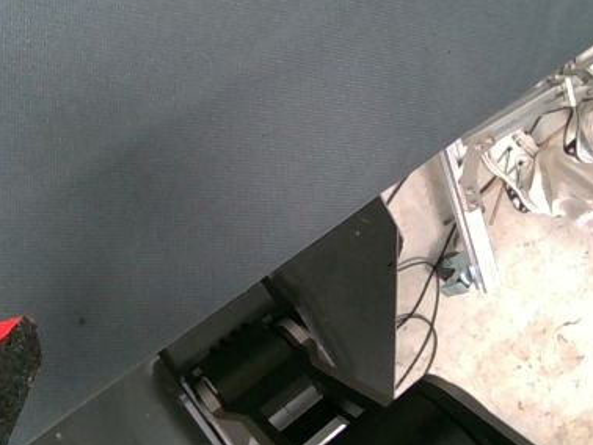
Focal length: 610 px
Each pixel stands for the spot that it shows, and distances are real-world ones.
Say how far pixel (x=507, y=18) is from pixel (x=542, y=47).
2.2 centimetres
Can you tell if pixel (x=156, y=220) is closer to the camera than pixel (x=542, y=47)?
yes
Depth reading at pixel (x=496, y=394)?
154.1 centimetres
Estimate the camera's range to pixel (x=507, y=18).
23.3 centimetres
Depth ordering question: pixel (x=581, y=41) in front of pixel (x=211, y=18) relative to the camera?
no
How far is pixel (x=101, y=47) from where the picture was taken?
16.9 centimetres
